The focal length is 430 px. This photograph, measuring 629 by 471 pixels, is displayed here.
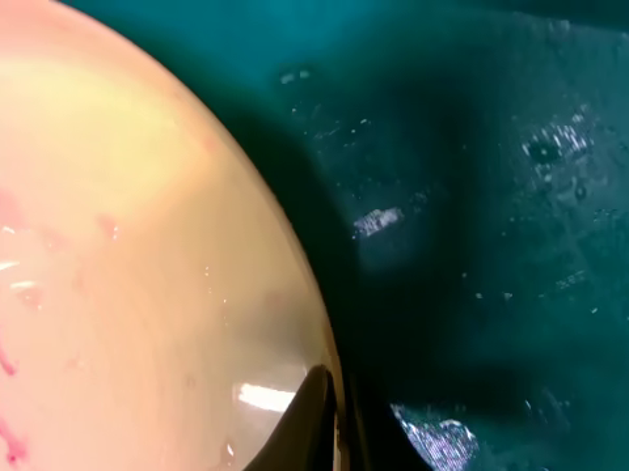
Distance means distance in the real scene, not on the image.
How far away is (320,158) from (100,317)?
0.226 ft

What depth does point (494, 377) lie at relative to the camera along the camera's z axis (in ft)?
0.292

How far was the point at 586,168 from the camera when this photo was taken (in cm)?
7.8

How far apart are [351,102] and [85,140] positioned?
2.53 inches

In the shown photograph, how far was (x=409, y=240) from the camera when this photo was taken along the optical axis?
90mm

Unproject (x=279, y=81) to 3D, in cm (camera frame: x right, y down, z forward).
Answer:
(-0.7, -3.3, 9.2)

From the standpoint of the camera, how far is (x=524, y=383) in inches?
3.45

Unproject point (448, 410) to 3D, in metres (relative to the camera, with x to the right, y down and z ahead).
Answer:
(0.030, 0.039, 0.093)

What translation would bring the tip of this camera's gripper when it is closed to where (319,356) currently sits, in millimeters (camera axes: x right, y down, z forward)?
(-4, -7, 1)

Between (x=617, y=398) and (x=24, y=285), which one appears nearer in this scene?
(x=617, y=398)

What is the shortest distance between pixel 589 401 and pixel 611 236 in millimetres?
35

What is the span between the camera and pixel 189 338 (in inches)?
4.07

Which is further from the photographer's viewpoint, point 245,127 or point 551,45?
point 245,127

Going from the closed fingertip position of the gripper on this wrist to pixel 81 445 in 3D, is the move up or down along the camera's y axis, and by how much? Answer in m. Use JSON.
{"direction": "down", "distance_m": 0.022}

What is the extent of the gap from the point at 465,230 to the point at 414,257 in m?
0.012

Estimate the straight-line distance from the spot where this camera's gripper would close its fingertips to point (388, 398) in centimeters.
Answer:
1.2

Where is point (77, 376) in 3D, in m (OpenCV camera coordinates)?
(-0.062, 0.037, 0.114)

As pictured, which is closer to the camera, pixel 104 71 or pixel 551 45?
pixel 551 45

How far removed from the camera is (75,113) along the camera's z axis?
10.3 cm

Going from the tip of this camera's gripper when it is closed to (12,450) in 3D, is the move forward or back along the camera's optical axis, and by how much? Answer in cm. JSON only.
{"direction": "forward", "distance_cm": 3.0}

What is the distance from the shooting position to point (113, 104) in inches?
3.93

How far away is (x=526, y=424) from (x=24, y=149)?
13.5cm

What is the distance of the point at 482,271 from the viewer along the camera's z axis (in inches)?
3.40

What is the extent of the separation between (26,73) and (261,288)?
7.7 cm

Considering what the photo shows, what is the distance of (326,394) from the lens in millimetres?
80
